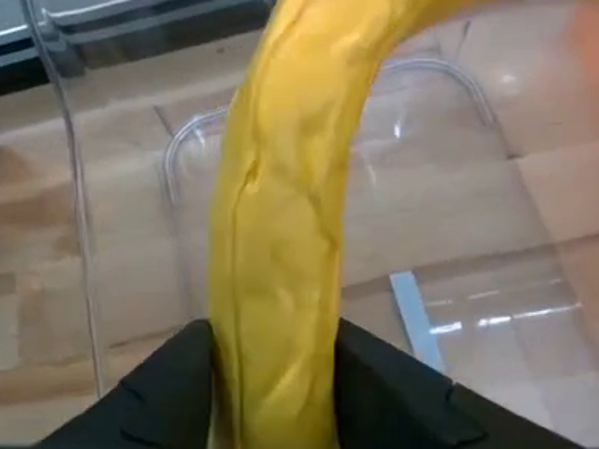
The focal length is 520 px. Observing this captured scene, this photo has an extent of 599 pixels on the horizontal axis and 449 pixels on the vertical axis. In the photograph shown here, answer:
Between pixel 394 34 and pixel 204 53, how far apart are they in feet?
0.562

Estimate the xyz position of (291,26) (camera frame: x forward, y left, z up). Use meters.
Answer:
(0.093, 0.002, 0.035)

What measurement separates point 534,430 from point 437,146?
178mm

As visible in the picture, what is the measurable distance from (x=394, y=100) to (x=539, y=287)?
98 mm

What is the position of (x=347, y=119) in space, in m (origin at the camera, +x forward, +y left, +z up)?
(0.094, -0.008, 0.018)

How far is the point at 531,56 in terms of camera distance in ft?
0.801

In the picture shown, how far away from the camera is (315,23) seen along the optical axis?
9.3cm

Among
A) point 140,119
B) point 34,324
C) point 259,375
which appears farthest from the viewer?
point 140,119

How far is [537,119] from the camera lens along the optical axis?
0.768ft

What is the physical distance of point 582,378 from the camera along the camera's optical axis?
20.0 centimetres

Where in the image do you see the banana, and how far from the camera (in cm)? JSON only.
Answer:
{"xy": [286, 259], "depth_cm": 8.9}

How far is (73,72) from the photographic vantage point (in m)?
0.246

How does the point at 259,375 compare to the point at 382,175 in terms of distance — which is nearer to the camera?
the point at 259,375

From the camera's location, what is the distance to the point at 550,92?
0.781 ft

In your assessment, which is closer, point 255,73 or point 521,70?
point 255,73

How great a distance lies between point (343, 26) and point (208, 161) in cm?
14.6

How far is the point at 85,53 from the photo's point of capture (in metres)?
0.242

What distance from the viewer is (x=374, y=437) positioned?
0.269ft
